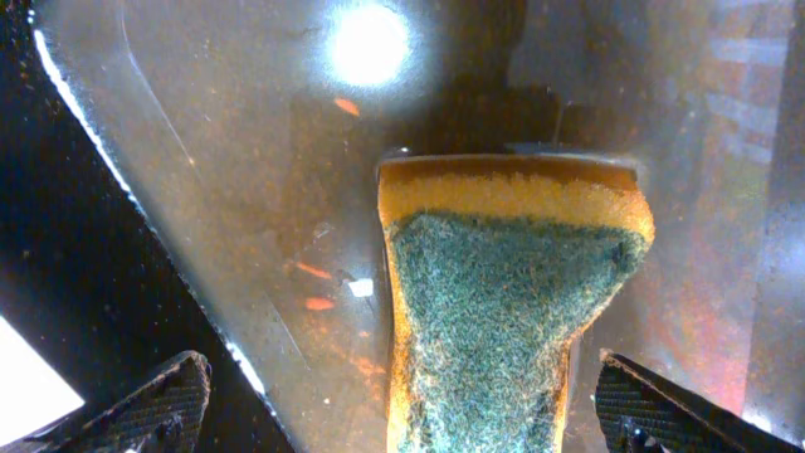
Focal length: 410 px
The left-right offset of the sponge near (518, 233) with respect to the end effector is 0.02 meters to the right.
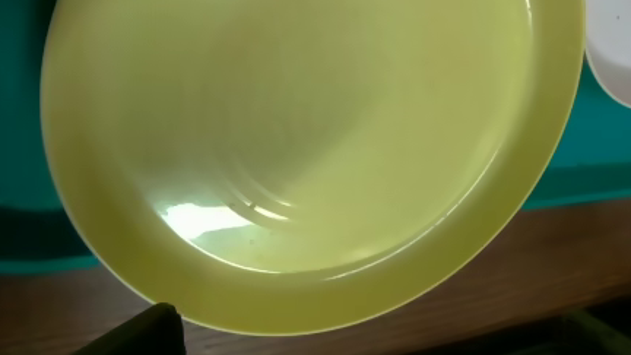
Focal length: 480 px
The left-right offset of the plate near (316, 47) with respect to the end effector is 0.02 meters to the left.
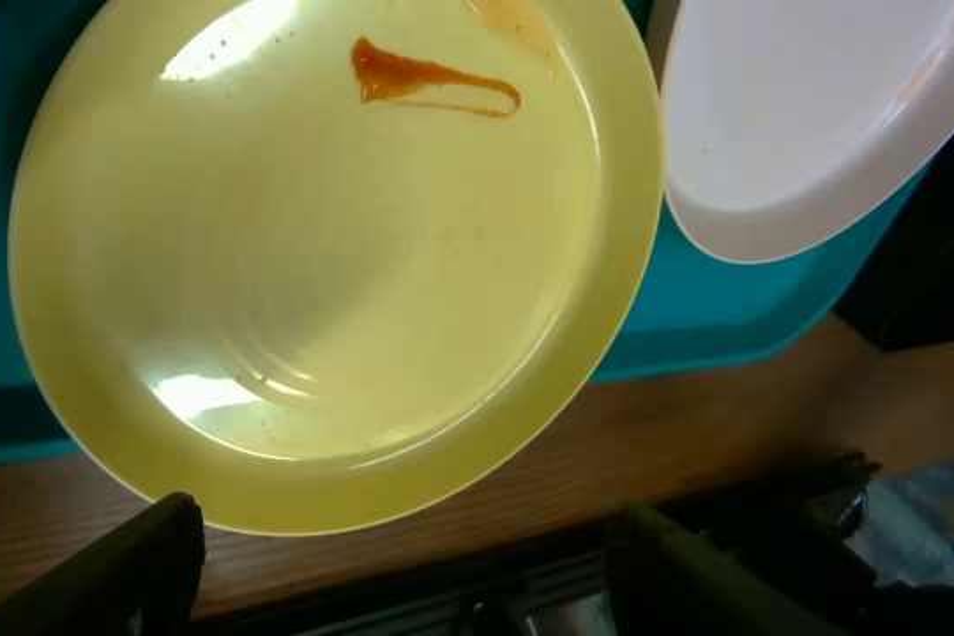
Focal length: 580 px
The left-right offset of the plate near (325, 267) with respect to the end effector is 0.02 meters to the left.
